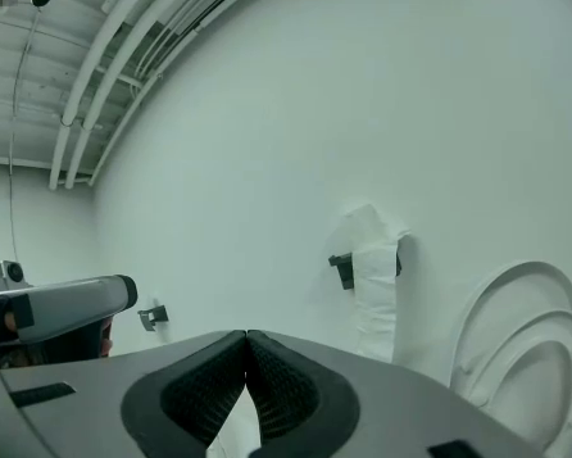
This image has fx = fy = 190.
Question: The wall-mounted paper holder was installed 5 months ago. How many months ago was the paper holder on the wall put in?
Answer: The paper holder was installed 5 months ago.

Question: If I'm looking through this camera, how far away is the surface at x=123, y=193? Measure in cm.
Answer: 115 centimeters

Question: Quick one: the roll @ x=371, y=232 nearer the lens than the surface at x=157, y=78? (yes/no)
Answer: yes

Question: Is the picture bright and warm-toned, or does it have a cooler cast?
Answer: It has a cool, slightly greenish cast.

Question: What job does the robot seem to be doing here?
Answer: Handling toilet paper in a restroom

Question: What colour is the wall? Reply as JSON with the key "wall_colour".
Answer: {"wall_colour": "white"}

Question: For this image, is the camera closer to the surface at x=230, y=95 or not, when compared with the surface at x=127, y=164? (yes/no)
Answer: yes

